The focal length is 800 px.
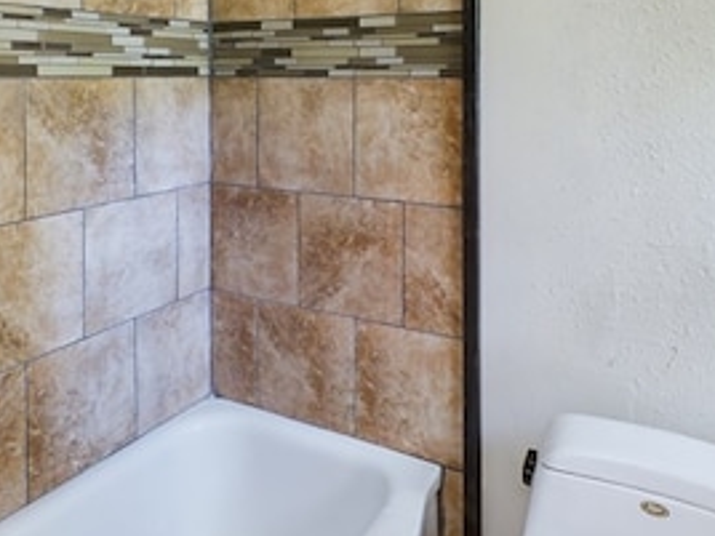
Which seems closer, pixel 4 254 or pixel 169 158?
pixel 4 254

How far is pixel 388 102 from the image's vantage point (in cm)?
193

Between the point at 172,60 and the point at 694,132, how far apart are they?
1221 mm

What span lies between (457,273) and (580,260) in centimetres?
28

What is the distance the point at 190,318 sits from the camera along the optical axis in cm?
217

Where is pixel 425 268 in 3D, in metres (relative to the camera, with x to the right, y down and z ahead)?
(0.16, 0.01, 1.91)

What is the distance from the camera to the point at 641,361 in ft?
5.55

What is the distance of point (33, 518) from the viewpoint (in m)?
1.62

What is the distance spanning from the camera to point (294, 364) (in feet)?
6.94

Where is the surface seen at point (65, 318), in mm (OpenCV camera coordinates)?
(-646, 118, 1763)

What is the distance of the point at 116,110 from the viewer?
190 centimetres

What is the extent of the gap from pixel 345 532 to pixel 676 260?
3.21 ft

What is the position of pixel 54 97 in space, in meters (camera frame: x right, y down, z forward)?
(-0.64, -0.35, 1.75)

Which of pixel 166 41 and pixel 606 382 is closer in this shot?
pixel 606 382

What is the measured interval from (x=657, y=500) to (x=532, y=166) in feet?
2.45

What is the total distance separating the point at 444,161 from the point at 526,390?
551mm

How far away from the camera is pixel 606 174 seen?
5.60 feet

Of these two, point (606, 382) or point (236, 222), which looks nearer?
point (606, 382)

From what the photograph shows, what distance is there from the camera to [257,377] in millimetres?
2188

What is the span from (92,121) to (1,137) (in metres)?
0.25

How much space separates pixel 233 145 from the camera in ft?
7.13
